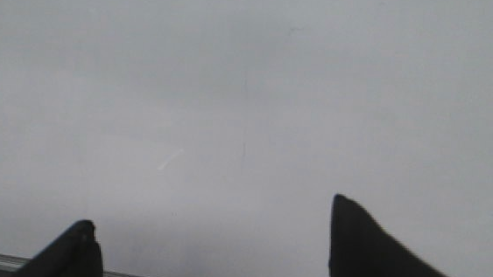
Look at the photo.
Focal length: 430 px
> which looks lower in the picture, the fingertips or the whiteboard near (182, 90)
The fingertips
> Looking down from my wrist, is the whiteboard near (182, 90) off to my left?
Yep
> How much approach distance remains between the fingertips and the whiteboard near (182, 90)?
19.5cm
